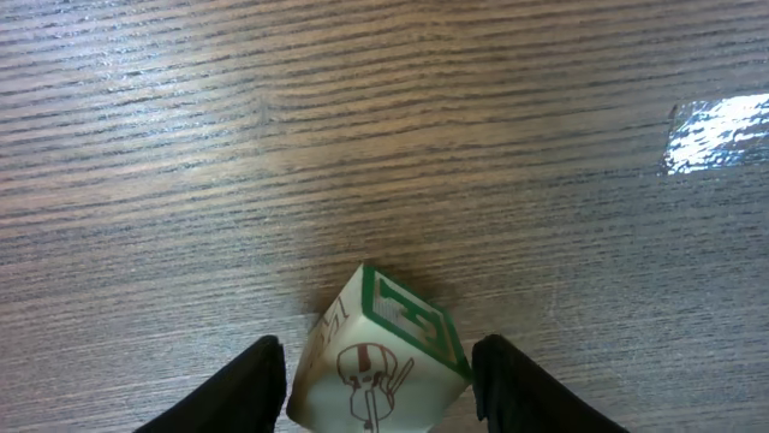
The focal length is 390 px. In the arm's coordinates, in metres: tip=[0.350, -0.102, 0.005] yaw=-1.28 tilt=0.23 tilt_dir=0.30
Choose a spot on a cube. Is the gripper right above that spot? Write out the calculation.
Cube: at (382, 372)
Spot straight below the gripper: (382, 355)
Error right in the picture ≈ 0.000 m
Error up in the picture ≈ 0.001 m
Picture right, in the arm's axes = (cos(yaw), sin(yaw)) = (cos(-1.28), sin(-1.28)) = (0.287, -0.958)
Picture up, in the arm's axes = (-sin(yaw), cos(yaw)) = (0.958, 0.287)
Move = error right × picture right + error up × picture up = 0.000 × (0.287, -0.958) + 0.001 × (0.958, 0.287) = (0.001, 0.000) m
New position = tip + move = (0.350, -0.102) + (0.001, 0.000) = (0.351, -0.102) m
Length of the move = √(0.001² + 0.000²) = 0.001 m
Lined up (within 0.02 m)? 0.001 < 0.02, so yes
